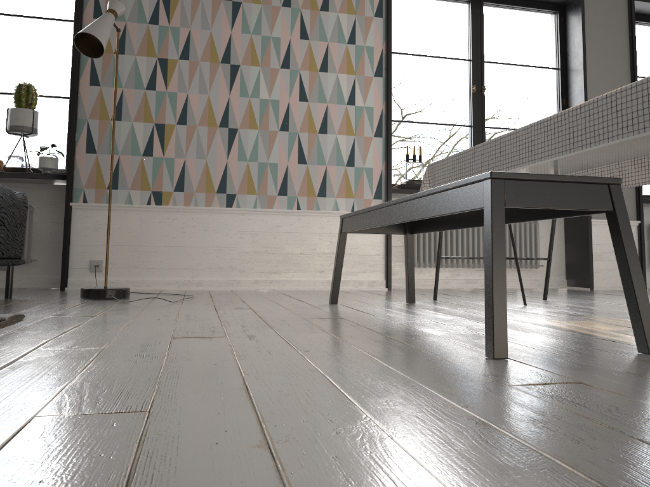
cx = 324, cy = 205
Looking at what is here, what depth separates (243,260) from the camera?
4.10 m

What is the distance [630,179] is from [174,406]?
2.65 m

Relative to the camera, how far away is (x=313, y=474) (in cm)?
60

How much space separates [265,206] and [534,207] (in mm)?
2907

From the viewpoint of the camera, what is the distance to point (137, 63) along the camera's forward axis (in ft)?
13.3

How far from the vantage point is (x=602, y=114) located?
1.85 metres

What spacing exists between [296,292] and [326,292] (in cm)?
25

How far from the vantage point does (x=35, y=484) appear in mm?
564

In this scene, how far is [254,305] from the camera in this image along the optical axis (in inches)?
108

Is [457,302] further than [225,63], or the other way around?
[225,63]

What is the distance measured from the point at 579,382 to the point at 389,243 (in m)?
3.24

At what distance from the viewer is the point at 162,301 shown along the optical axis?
293cm

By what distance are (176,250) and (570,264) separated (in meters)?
3.36

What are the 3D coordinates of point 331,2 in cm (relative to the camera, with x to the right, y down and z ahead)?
(5, -161, 444)

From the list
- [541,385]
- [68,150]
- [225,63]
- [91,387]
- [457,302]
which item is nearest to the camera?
[91,387]

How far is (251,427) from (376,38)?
4.11 metres

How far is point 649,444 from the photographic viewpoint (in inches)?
28.1

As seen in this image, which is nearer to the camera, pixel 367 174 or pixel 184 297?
pixel 184 297

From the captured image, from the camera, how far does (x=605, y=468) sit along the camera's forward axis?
0.62 m

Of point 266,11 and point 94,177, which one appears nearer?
point 94,177

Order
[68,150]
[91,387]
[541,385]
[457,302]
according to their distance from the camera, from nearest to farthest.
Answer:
1. [91,387]
2. [541,385]
3. [457,302]
4. [68,150]

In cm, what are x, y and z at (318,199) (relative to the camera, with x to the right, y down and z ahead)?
(-5, -4, 427)

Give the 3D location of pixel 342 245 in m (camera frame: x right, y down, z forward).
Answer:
(0.09, 0.20, 2.88)
